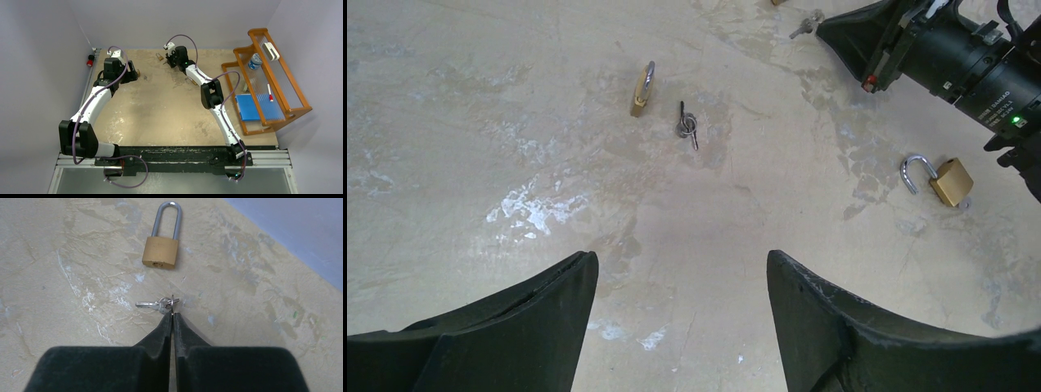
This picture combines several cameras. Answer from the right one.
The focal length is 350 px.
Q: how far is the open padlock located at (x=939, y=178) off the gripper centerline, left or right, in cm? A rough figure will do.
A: Estimate: 29 centimeters to the right.
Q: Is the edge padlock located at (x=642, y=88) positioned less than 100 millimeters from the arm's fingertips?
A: No
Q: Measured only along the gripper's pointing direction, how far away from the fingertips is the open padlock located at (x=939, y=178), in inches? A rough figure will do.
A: Roughly 8 inches.
